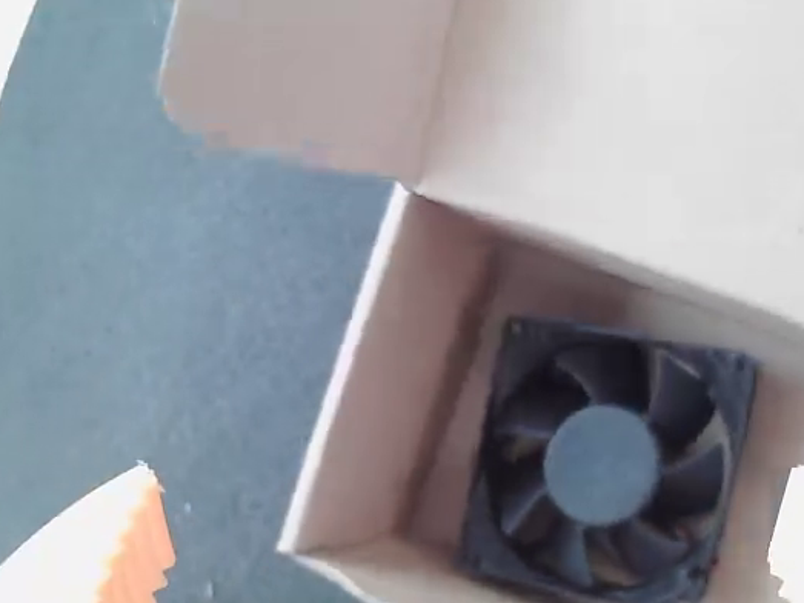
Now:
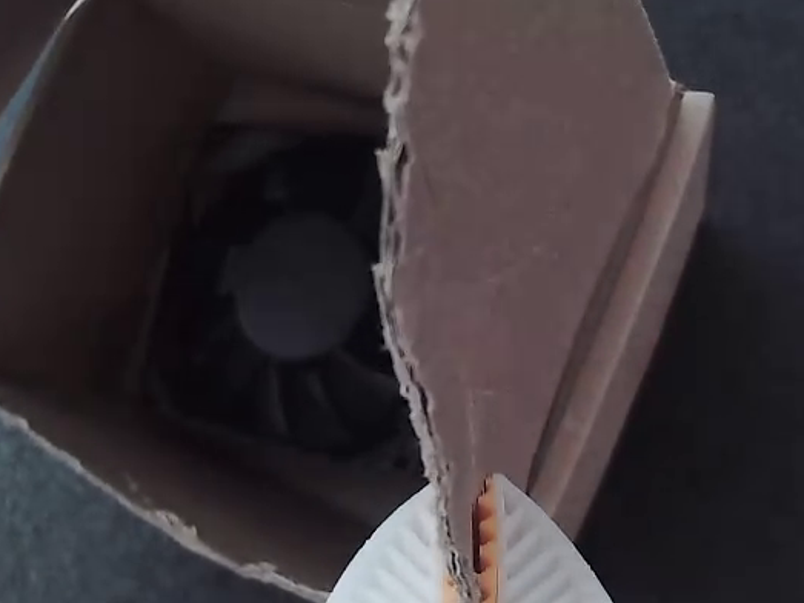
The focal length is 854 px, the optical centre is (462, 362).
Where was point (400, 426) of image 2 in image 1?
[652, 576]
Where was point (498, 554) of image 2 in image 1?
out of view
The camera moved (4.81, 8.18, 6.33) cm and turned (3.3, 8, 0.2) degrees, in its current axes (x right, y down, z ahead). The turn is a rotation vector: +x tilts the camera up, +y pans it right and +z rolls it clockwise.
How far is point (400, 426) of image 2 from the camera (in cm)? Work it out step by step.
Match in image 1: (652, 576)
Lens distortion: too large to triangulate
Depth ~ 25.1 cm
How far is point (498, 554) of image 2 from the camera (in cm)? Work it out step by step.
Match in image 1: out of view, so can't triangulate
Depth ~ 12.4 cm
